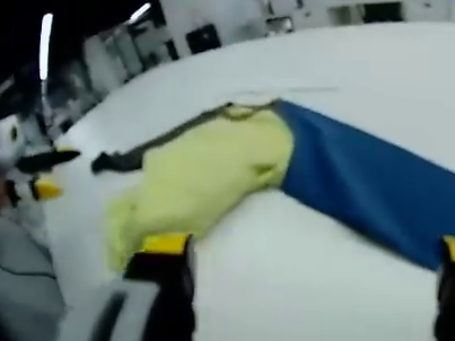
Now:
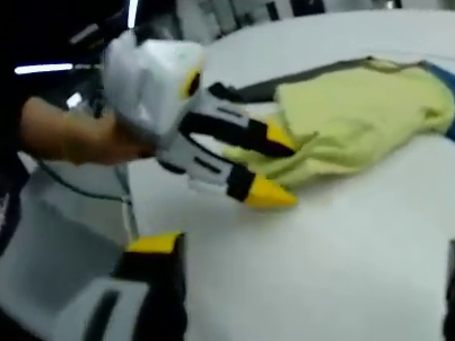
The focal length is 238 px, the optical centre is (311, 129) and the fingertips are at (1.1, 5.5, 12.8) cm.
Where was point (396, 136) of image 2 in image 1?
[222, 200]
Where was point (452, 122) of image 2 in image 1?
[285, 173]
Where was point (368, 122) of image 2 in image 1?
[198, 188]
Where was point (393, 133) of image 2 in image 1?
[218, 198]
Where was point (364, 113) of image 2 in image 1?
[200, 176]
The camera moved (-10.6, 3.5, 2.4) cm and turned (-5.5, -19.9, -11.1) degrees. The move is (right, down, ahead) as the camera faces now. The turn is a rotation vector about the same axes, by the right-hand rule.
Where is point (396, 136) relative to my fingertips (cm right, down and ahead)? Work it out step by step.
In image 1: (222, 200)
Lens distortion: too large to triangulate
Depth by eye ≈ 23.5 cm
Right of the camera ≈ 8.8 cm
Down from the camera ≈ 0.7 cm
Offset = (right, down, depth) − fingertips = (8.8, 0.7, 23.5) − (1.1, 5.5, 12.8) = (7.7, -4.8, 10.7) cm
Between the fingers? no
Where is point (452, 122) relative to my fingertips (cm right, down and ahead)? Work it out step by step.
In image 1: (285, 173)
Lens distortion: too large to triangulate
Depth by eye ≈ 24.2 cm
Right of the camera ≈ 16.3 cm
Down from the camera ≈ -0.8 cm
Offset = (right, down, depth) − fingertips = (16.3, -0.8, 24.2) − (1.1, 5.5, 12.8) = (15.2, -6.3, 11.4) cm
Between the fingers? no
